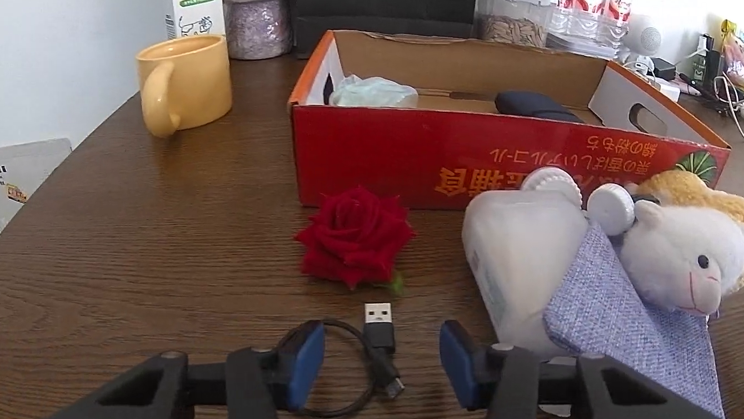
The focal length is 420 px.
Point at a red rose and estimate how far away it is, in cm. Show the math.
Position in the image: (353, 238)
Opposite edges: (340, 280), (368, 191)
Size in the image = √((368 − 340)² + (280 − 191)²) = 93 px
Actual size ≈ 4.8 cm
Distance from the camera = focal length × actual size / size in the image = 420 × 4.8 / 93 = 21.7 cm
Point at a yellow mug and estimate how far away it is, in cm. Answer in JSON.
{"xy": [184, 75], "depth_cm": 33.0}
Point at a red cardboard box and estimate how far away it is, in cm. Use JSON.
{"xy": [437, 153], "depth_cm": 24.0}
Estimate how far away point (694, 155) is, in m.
0.237
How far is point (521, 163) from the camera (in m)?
0.244
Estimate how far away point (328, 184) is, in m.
0.254
